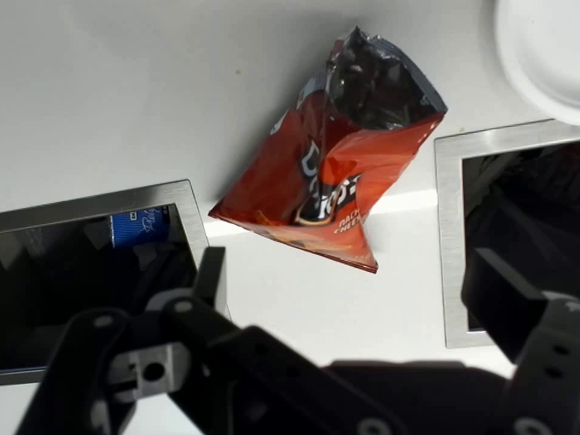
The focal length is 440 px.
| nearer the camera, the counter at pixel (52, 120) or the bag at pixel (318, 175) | bag |
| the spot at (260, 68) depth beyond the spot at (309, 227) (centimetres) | 4 |
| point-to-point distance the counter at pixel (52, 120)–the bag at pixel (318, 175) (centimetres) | 22 |
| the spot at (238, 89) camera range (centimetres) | 31 |
